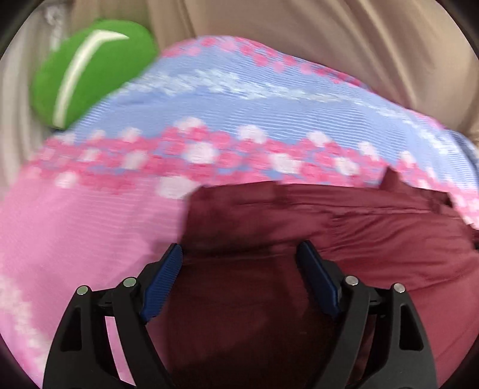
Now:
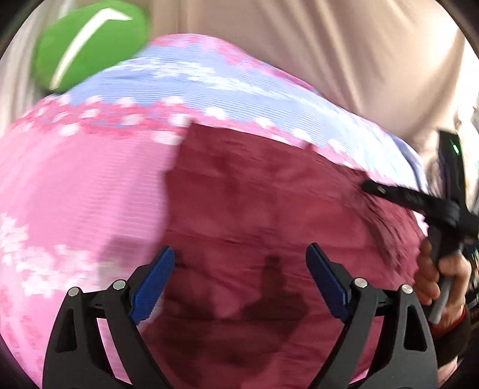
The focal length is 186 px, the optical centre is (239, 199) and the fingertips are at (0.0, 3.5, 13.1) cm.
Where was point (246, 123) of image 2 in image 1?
[295, 143]
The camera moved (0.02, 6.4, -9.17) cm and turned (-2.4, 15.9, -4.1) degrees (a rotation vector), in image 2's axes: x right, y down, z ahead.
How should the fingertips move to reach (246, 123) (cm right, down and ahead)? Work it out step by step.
Match in image 1: (295, 143)
Lens distortion: too large to triangulate
Depth by eye ≈ 33.2 cm
Right of the camera ≈ 1.4 cm
Down from the camera ≈ -14.4 cm
Offset = (right, down, depth) − fingertips = (1.4, -14.4, 33.2) − (0.0, 3.5, 13.1) = (1.4, -17.9, 20.1) cm
Between the fingers? no
